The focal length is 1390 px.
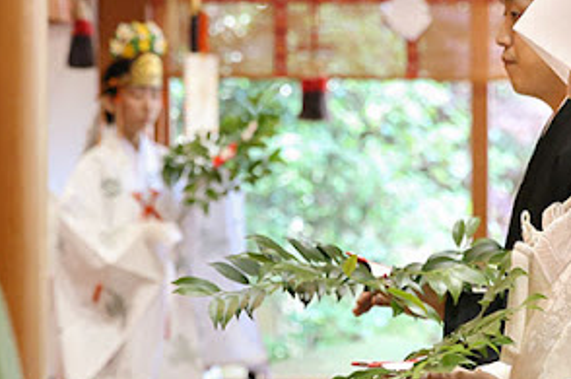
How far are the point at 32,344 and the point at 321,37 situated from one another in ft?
8.37

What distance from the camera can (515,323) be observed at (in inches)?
79.4

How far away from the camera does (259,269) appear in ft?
6.22

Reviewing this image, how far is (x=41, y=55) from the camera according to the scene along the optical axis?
389 cm

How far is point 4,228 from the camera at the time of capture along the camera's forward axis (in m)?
3.83

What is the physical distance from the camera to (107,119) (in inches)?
197

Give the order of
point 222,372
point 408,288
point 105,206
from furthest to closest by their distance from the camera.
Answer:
point 222,372
point 105,206
point 408,288

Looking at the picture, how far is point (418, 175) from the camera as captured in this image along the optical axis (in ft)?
20.5

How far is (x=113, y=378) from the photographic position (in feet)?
15.5

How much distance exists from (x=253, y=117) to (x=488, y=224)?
169 centimetres

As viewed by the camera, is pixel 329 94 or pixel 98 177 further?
pixel 329 94

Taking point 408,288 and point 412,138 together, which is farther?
point 412,138

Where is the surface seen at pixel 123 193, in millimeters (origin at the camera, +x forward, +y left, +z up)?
(4851, 564, -14)

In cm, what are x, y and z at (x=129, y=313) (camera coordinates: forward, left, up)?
(480, 54, -43)

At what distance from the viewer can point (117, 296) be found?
15.9 ft

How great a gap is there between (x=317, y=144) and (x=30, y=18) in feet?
8.39

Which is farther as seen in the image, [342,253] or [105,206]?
[105,206]

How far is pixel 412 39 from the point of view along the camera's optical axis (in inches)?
237

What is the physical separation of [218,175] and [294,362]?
1610mm

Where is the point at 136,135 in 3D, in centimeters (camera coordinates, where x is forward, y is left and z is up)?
(495, 53, 19)

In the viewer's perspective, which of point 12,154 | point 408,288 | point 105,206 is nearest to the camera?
point 408,288

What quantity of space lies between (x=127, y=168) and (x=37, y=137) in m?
1.02

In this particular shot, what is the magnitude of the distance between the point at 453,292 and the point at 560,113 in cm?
63
